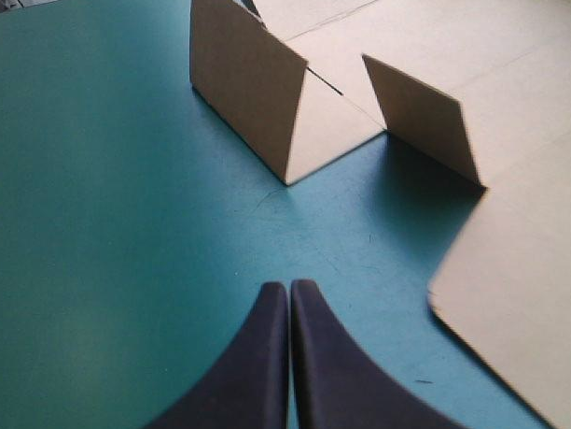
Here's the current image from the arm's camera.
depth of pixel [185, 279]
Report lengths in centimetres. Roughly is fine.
Maybe 31cm.
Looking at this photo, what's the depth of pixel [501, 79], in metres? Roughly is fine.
0.42m or so.
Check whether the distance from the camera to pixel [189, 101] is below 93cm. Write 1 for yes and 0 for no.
1
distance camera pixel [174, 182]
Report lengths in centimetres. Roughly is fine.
37cm from the camera.
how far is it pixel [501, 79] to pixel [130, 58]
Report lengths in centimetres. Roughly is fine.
Around 39cm.
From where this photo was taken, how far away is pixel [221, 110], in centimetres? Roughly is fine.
The depth is 42cm.
